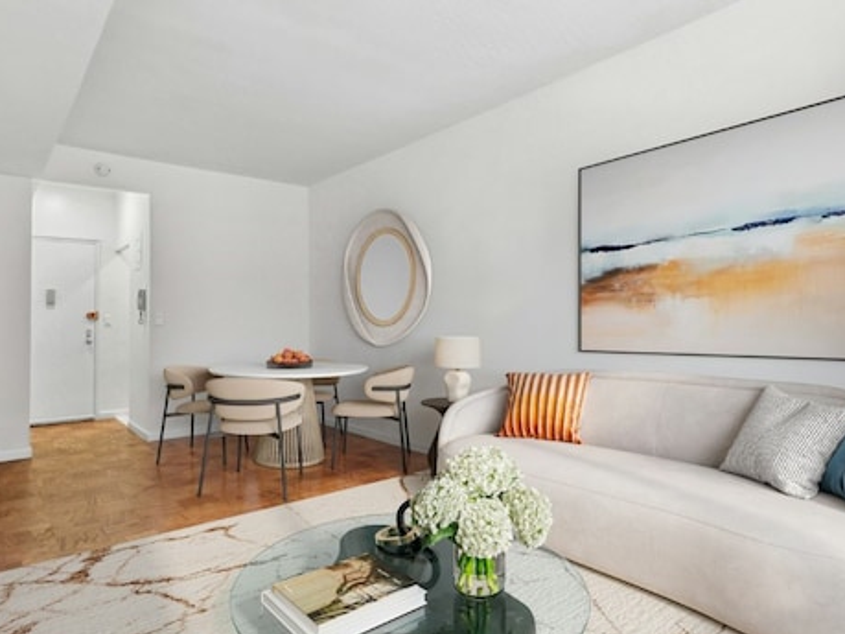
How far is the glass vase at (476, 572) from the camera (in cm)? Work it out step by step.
Edges: (454, 572), (505, 572)
Actual size: about 13.2 cm
Size in the image = 505 - 454 = 51 px
Focal length: about 560 px
Distance from the camera = focal length * actual size / size in the image = 560 * 13.2 / 51 = 144.9 cm
